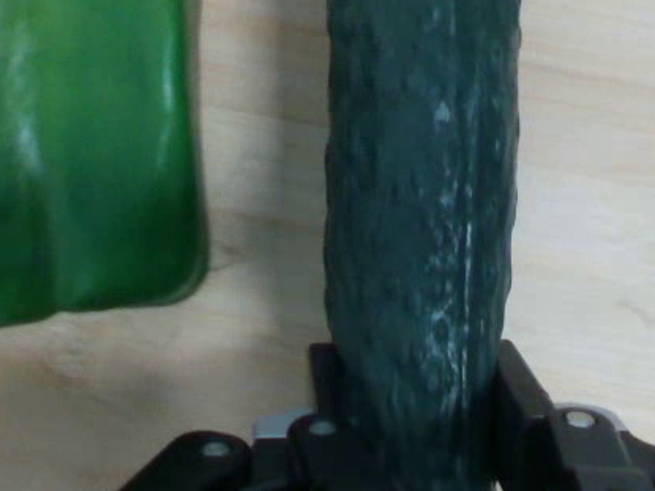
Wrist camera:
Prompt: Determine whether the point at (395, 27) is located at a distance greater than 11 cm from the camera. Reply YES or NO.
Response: YES

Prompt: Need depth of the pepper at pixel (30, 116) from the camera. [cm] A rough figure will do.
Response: ~17 cm

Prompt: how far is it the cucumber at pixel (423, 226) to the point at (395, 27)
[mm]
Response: ~36 mm

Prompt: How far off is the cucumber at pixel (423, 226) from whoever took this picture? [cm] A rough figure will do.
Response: ~17 cm

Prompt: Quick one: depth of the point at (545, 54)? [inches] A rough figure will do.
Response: ~9 in

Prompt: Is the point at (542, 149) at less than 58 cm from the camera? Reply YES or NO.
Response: YES

